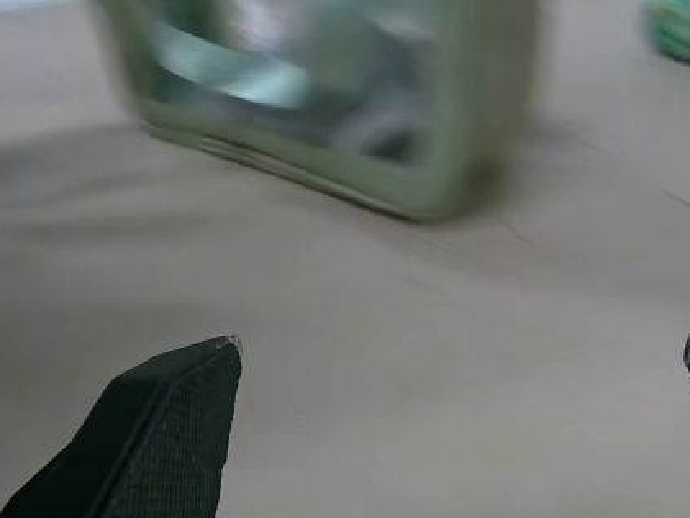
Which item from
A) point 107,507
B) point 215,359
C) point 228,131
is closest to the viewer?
point 107,507

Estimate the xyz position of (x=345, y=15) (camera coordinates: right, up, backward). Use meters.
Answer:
(0.001, 0.104, -0.282)

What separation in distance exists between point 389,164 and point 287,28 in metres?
0.081

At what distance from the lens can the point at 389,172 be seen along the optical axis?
0.981 feet

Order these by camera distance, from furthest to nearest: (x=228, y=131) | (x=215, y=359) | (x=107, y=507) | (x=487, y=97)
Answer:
(x=228, y=131)
(x=487, y=97)
(x=215, y=359)
(x=107, y=507)

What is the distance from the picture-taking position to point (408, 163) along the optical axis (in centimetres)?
29.2

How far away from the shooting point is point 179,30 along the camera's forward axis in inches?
14.08

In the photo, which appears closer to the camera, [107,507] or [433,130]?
[107,507]

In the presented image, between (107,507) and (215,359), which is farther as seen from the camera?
(215,359)

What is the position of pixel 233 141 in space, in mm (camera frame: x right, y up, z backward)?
(-59, 63, -359)

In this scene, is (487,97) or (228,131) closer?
(487,97)

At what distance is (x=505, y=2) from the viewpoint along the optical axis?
25.6 cm

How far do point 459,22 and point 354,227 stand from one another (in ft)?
0.324

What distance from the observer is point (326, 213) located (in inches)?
12.20

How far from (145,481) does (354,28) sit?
0.246m

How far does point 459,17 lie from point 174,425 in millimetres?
219

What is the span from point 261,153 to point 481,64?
13.6 cm

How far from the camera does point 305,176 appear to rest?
330 mm

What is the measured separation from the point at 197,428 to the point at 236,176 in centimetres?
27.5

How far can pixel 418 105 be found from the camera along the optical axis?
0.284 m

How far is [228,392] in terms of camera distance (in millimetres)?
98

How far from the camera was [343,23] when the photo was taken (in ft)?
0.932

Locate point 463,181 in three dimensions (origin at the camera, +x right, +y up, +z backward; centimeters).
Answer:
(5.3, 3.4, -28.5)
